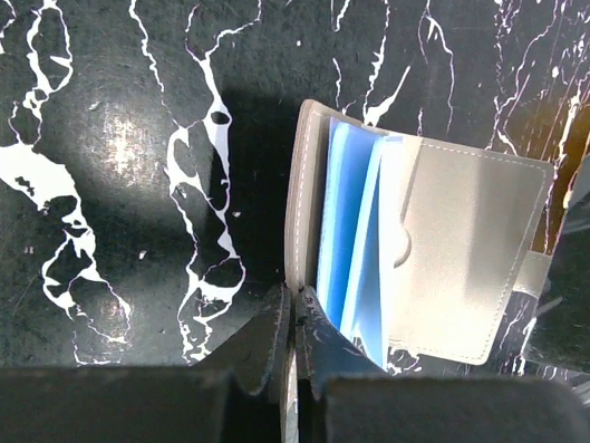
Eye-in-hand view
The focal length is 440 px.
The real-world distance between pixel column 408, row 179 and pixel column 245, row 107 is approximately 8.0 cm.
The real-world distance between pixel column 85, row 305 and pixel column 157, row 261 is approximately 2.9 cm.
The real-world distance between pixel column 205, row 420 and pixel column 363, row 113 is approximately 18.0 cm.
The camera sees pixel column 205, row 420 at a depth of 3.1 cm.
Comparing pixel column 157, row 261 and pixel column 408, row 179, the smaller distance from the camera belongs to pixel column 157, row 261.
